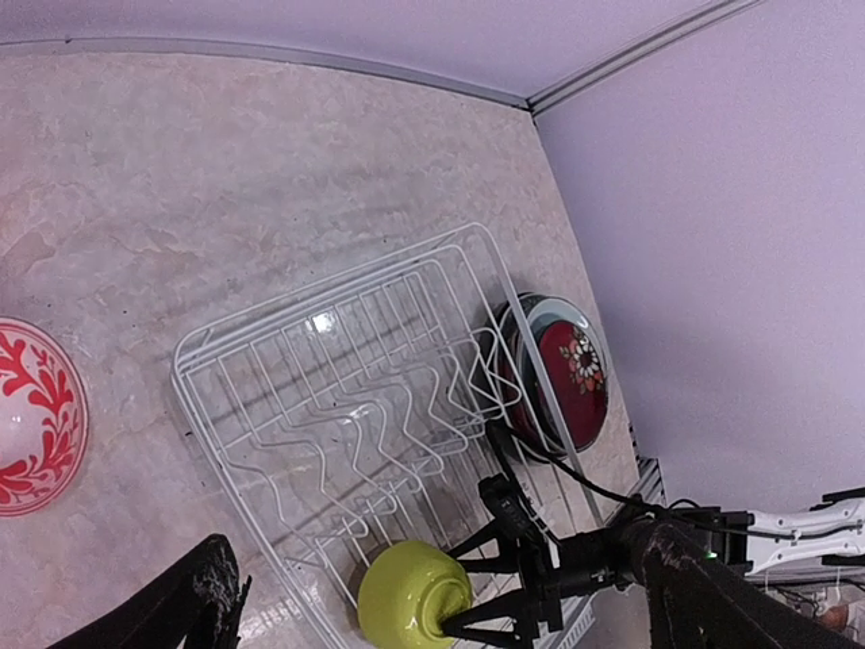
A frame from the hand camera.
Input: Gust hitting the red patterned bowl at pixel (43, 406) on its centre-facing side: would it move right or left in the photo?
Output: left
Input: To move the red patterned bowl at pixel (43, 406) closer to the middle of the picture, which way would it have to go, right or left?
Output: right
